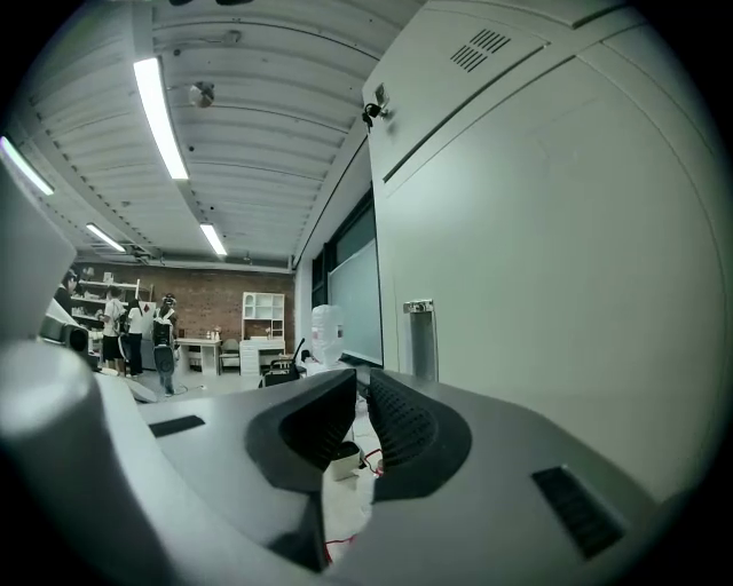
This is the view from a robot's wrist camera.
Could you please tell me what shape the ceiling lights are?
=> The ceiling lights are long, thin rectangles.
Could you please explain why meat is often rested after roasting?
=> Resting lets the juices settle back through the meat so that it stays moist when carved.
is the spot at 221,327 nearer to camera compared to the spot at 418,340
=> no
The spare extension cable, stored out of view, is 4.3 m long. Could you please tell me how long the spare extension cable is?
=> The spare extension cable is 4.3 m long.
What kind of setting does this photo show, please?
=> An indoor workspace or lab
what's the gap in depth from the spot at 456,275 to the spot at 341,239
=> about 104.6 in
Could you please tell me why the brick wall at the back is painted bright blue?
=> It's actually reddish-brown, not blue.
